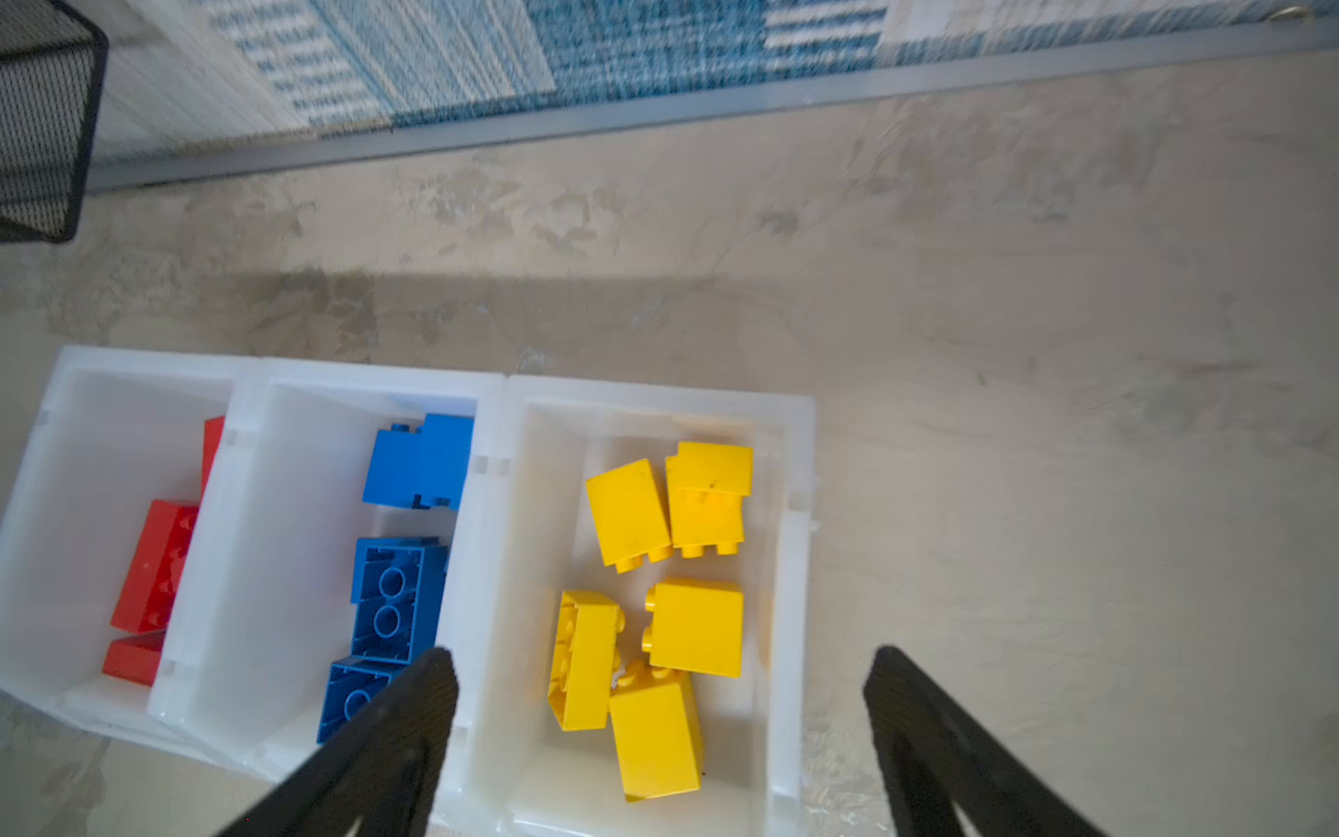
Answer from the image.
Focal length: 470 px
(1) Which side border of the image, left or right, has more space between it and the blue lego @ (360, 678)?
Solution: Right
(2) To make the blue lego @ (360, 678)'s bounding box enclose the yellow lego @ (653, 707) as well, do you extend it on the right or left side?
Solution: Right
